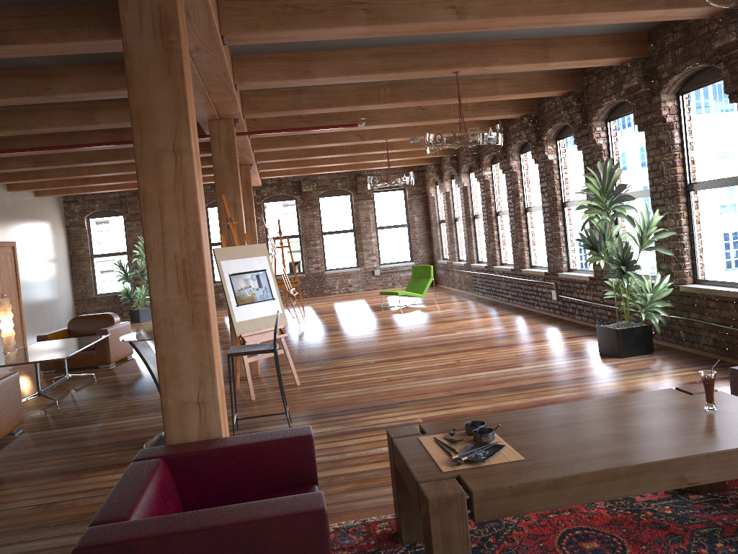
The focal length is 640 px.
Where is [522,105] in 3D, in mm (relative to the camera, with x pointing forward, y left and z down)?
(9632, -2310, -2137)

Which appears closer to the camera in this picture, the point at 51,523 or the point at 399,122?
the point at 51,523

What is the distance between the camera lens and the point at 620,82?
7.37 m

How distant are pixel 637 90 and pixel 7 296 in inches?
454

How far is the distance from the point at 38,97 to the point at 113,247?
36.5ft

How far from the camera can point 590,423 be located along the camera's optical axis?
9.88 ft

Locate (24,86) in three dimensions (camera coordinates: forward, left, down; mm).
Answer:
(5889, 3181, -1480)

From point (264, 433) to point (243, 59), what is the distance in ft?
13.4

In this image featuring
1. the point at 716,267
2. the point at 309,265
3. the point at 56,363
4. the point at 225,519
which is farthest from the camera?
the point at 309,265

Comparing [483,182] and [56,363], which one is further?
[483,182]

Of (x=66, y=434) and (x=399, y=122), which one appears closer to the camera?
(x=66, y=434)

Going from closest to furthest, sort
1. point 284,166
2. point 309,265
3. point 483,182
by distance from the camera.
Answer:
point 483,182 → point 284,166 → point 309,265

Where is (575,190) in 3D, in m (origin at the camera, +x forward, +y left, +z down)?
(9.22, -2.98, -0.82)

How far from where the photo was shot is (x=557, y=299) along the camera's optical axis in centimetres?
966

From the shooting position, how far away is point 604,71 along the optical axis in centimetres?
768

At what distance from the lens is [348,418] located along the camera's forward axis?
17.9 feet

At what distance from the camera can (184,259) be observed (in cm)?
325

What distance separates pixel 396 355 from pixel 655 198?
3527 millimetres

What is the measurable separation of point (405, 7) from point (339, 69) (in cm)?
152

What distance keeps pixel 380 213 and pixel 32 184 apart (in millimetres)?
8430

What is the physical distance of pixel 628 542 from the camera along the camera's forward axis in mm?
2930

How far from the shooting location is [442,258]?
1692 centimetres

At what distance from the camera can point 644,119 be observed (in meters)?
6.96
